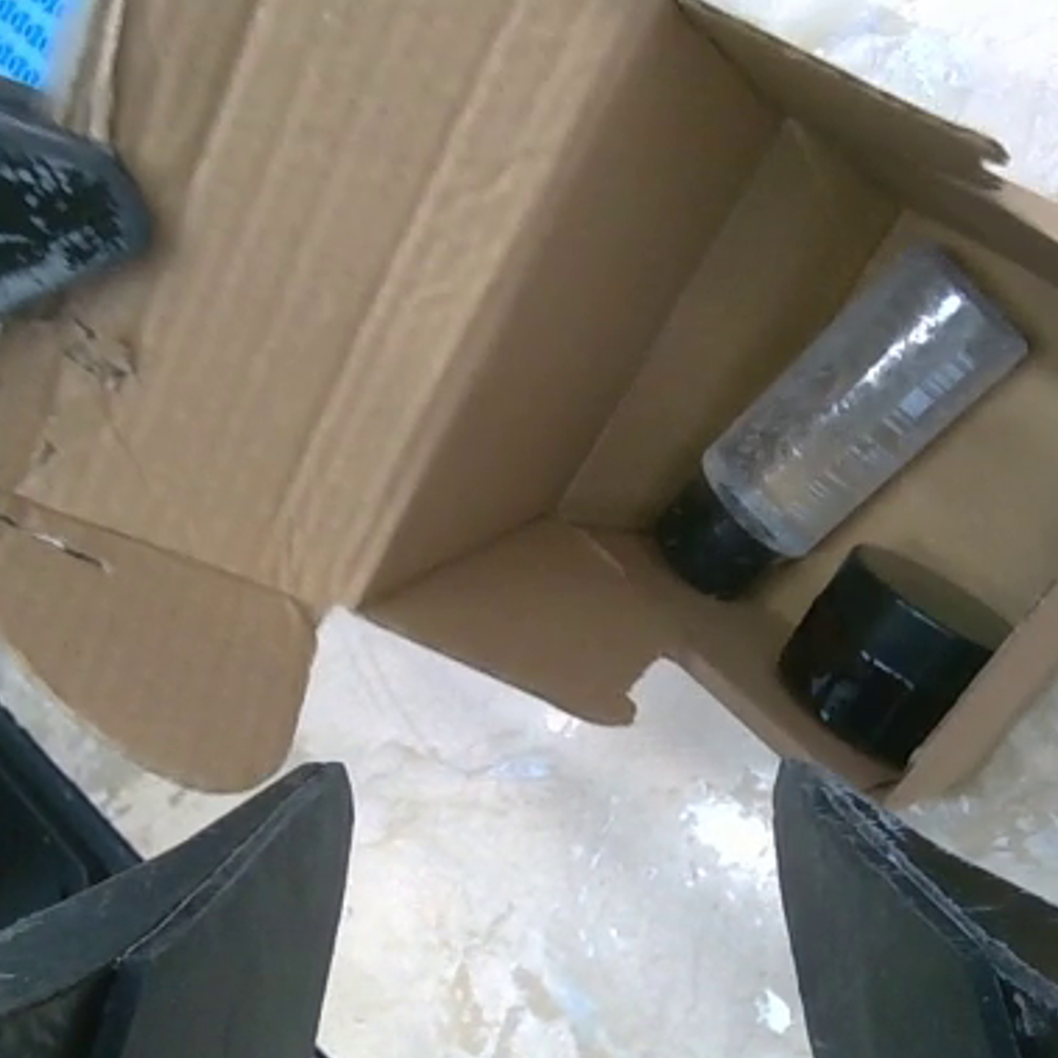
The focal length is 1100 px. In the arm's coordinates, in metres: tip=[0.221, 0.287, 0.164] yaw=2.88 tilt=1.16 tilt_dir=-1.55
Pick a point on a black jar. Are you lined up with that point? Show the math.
Black jar: pixel (889, 654)
Spot straight below the gripper: (881, 828)
Gap right in the image ≈ 0.019 m
Gap up in the image ≈ 0.034 m
Image right, in the arm's axes = (cos(yaw), sin(yaw)) = (cos(2.88), sin(2.88)) = (-0.966, 0.259)
Image up, in the arm's axes = (-sin(yaw), cos(yaw)) = (-0.259, -0.966)
Move = gap right × image right + gap up × image up = 0.019 × (-0.966, 0.259) + 0.034 × (-0.259, -0.966) = (-0.027, -0.028) m
New position = tip + move = (0.221, 0.287) + (-0.027, -0.028) = (0.194, 0.259) m
Length of the move = √((-0.027)² + (-0.028)²) = 0.039 m
Lined up (within 0.02 m)? 0.039 ≥ 0.02, so no
